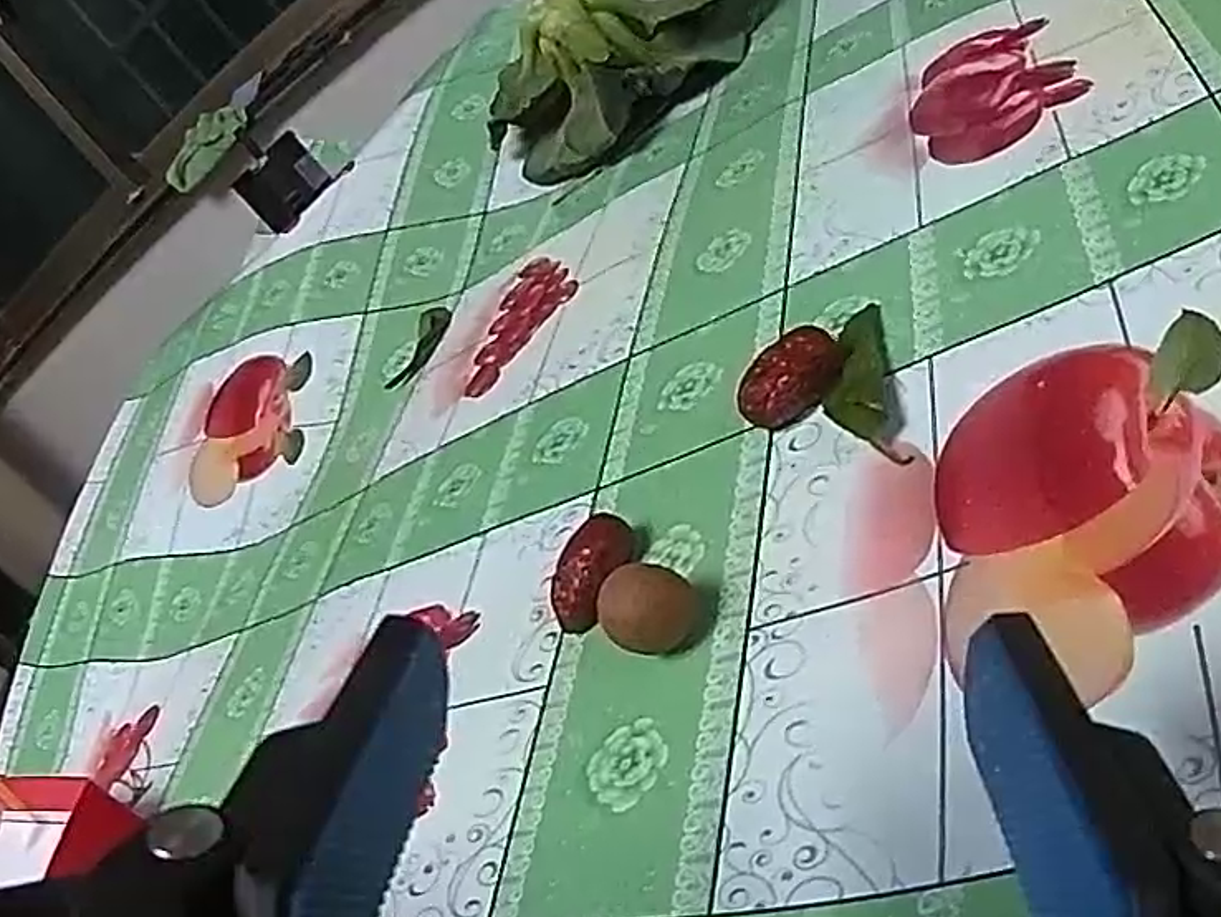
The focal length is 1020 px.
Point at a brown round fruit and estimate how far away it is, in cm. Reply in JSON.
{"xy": [646, 608], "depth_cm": 22.3}
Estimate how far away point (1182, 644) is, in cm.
15.6
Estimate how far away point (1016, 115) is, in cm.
30.5
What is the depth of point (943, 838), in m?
0.158
